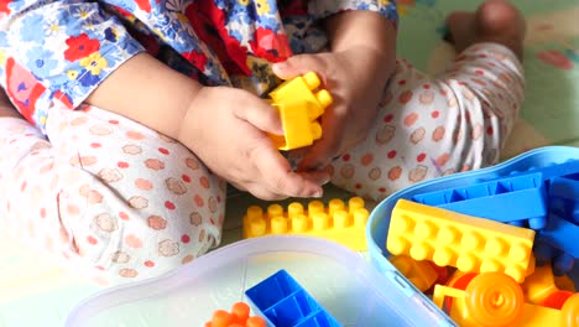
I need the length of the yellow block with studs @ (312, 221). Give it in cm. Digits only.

9.1

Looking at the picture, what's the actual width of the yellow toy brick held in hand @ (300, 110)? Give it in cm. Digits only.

3.6

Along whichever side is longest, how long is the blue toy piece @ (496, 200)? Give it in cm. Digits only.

8.8

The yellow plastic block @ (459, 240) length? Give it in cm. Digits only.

9.4

